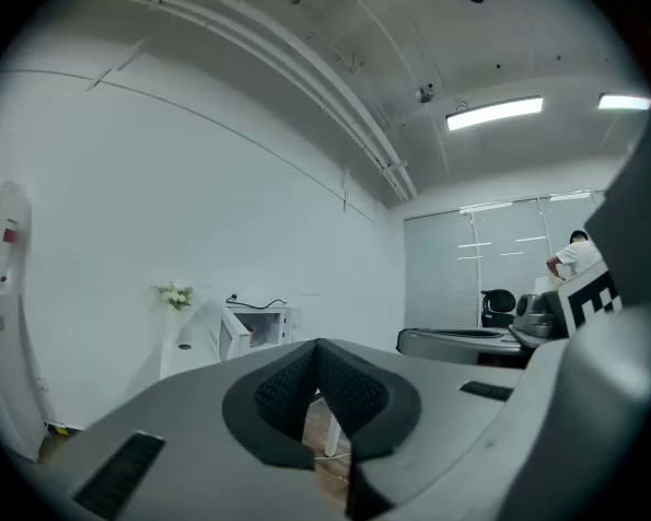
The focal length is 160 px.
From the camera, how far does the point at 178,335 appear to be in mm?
692

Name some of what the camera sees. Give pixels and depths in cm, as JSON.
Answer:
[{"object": "microwave", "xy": [257, 327], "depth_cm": 97.5}]

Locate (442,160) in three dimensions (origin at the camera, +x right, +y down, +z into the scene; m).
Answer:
(2.212, -1.846, 2.432)

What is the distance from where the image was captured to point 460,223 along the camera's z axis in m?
2.209

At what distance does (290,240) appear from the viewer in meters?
1.341

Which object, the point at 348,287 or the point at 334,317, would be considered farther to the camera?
the point at 348,287

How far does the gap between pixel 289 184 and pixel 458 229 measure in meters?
2.599

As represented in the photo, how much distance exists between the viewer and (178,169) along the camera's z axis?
71.5 cm

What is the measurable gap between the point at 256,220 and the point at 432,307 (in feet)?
8.852

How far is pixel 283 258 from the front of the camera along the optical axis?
50.58 inches

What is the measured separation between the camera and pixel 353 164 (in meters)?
2.271

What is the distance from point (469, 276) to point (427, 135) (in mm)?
2457

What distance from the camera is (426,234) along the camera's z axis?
2553mm

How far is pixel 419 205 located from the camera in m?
2.679

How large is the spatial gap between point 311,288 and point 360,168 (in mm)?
2114

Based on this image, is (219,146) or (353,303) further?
(353,303)

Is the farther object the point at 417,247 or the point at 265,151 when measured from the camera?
the point at 417,247

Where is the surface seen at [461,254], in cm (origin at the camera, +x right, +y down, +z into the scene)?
(209.2, -7.5, 215.5)
